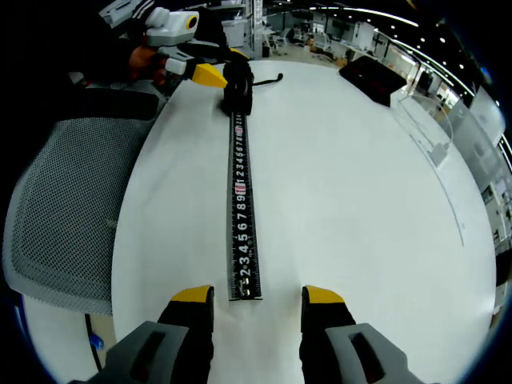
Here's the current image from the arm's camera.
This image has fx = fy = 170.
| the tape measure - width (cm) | 2.4 |
